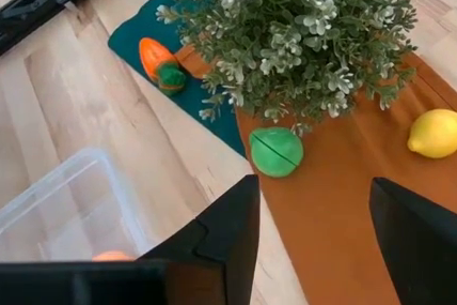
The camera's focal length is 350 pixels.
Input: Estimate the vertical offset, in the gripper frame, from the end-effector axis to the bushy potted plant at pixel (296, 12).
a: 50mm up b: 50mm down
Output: a
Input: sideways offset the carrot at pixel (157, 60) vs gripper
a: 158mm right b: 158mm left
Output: b
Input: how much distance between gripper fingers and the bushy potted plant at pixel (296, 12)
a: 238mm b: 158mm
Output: b
